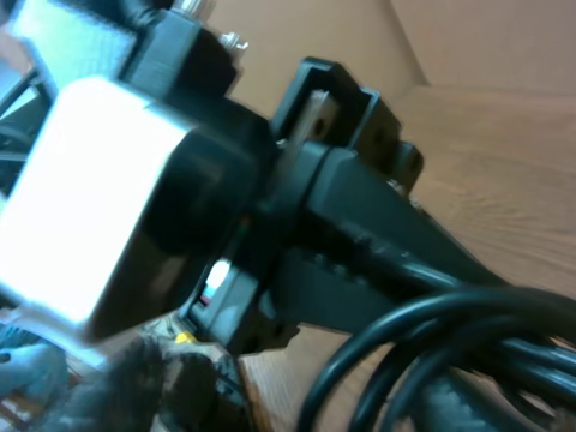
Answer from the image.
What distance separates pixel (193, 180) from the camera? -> 0.068 meters.
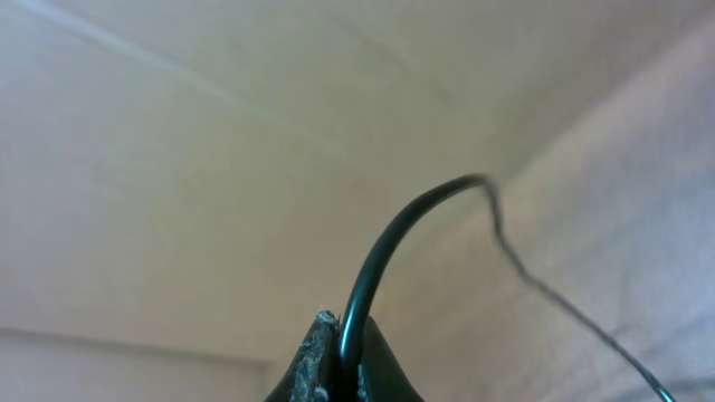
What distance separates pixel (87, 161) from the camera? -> 0.436 meters.
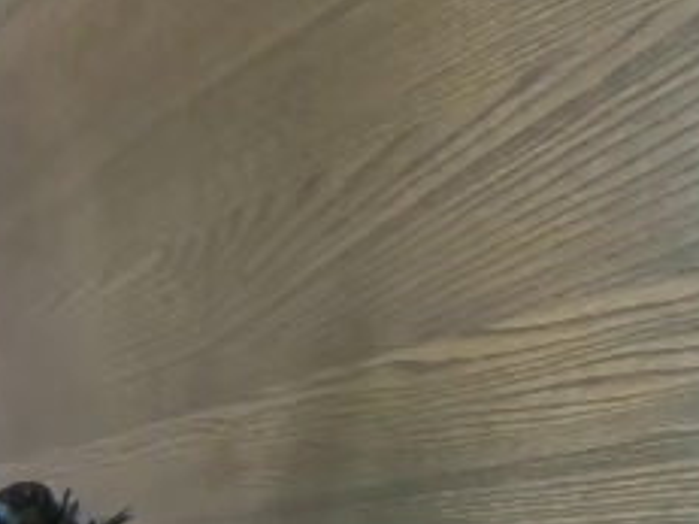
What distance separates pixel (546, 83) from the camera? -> 0.489 meters.
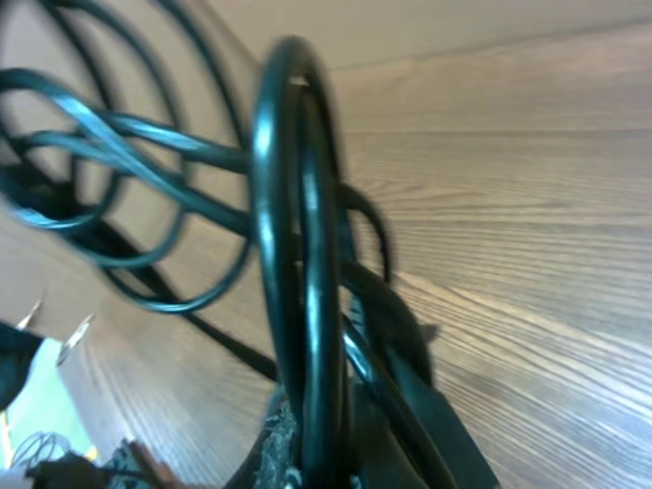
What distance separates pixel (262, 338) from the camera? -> 0.600 meters.
